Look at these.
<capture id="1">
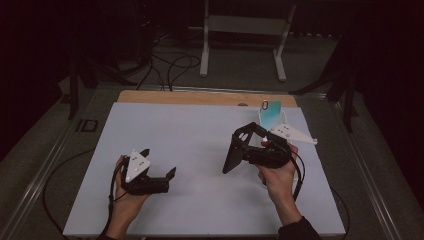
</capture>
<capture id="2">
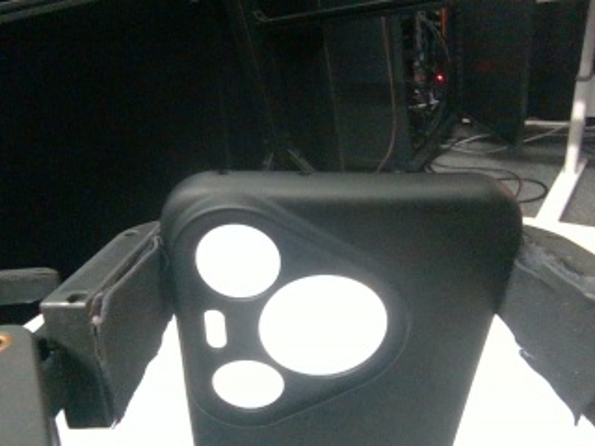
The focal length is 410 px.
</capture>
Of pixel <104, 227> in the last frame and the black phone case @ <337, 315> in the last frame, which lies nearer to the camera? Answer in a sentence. The black phone case @ <337, 315> in the last frame is the nearer one.
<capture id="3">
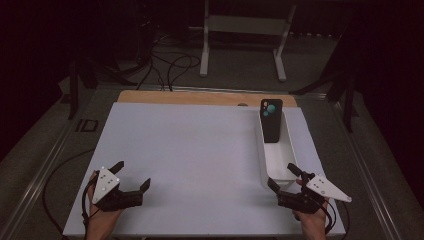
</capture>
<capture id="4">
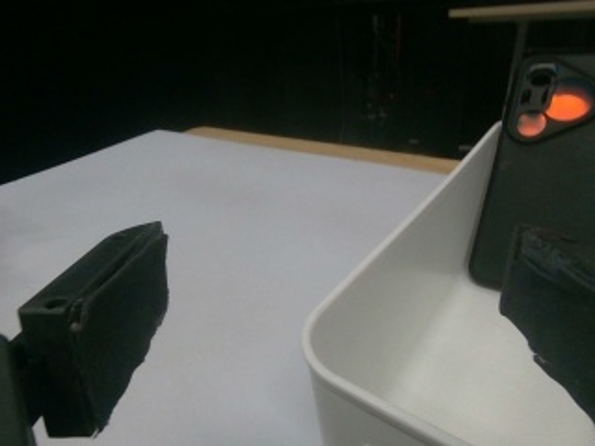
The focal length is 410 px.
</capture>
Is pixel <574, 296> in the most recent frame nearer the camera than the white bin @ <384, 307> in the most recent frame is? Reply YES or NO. YES
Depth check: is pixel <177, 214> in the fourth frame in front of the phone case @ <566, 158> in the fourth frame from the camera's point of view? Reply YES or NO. NO
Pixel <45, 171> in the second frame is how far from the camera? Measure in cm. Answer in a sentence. It's roughly 99.4 cm from the lens.
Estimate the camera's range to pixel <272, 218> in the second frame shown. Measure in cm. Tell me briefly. Estimated at 8.1 cm.
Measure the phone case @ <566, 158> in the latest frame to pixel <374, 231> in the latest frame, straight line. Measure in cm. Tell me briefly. Approximately 15.4 cm.
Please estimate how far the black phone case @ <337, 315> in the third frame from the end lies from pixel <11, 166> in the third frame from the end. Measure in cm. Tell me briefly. Approximately 109.2 cm.
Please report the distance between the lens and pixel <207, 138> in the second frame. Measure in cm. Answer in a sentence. It's about 144.5 cm away.
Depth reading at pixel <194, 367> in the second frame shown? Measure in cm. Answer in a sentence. The camera is 9.3 cm from pixel <194, 367> in the second frame shown.
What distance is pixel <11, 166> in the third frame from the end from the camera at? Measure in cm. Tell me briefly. 93.1 cm, roughly.
